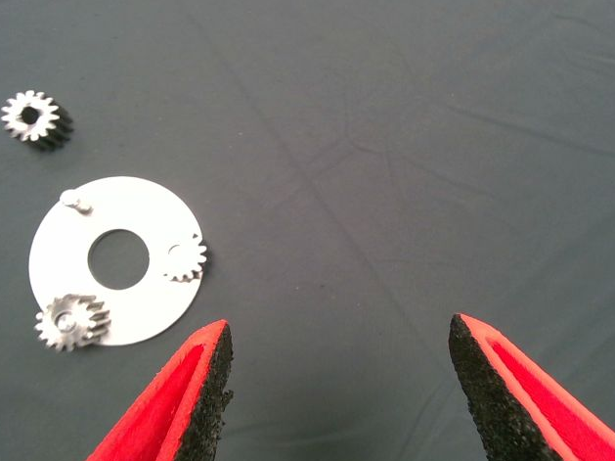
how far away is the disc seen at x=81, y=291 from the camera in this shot Approximately 300 millimeters
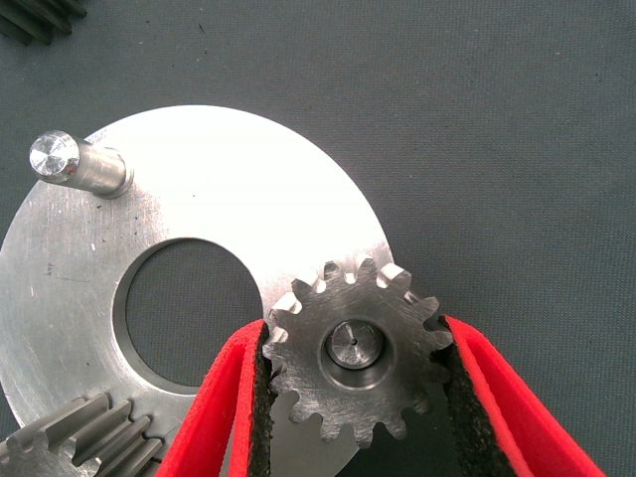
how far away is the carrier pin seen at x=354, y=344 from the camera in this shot Approximately 85 millimeters
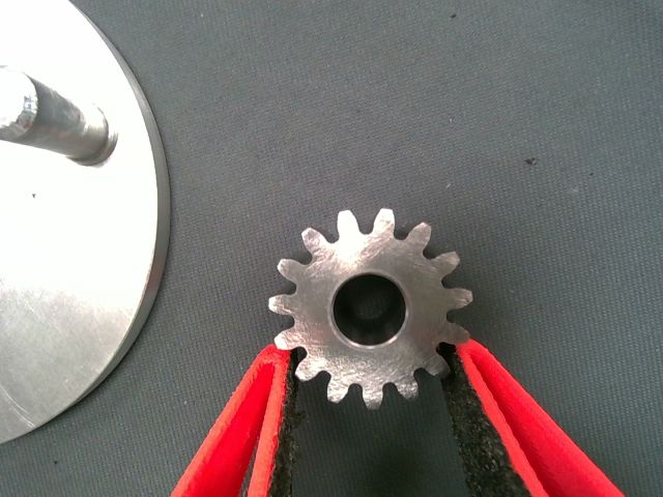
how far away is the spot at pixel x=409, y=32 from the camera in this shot Approximately 101 millimeters
